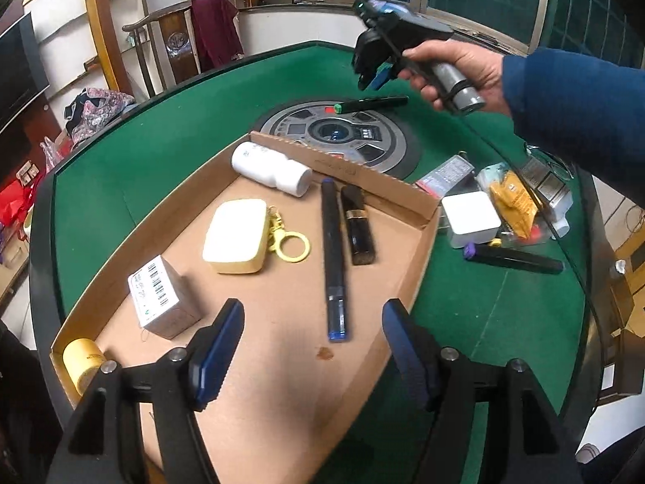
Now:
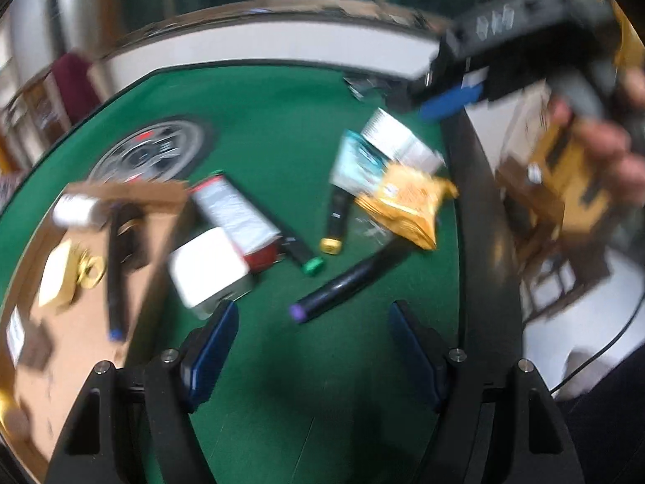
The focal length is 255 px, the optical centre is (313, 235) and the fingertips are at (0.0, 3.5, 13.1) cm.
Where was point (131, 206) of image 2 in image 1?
[355, 192]
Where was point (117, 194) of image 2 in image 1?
[335, 171]
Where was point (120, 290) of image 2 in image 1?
[343, 281]
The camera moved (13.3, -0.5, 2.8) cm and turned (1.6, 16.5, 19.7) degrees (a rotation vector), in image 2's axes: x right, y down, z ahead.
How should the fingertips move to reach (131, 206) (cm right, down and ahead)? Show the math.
In image 1: (355, 192)
Lens distortion: too large to triangulate
Depth: about 19.6 cm
Right of the camera: about -17.2 cm
Down from the camera: about -2.7 cm
From the fingertips = (right, down, depth) - fingertips = (-17.2, -2.7, 19.6) - (0.0, 3.5, 13.1) = (-17.2, -6.2, 6.5) cm
Between the fingers? no
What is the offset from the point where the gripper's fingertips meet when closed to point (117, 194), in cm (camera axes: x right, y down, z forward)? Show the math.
In image 1: (335, 171)
Lens distortion: too large to triangulate
Depth: about 19.6 cm
Right of the camera: about -19.4 cm
Down from the camera: about -4.1 cm
From the fingertips = (right, down, depth) - fingertips = (-19.4, -4.1, 19.6) - (0.0, 3.5, 13.1) = (-19.4, -7.6, 6.5) cm
Between the fingers? no
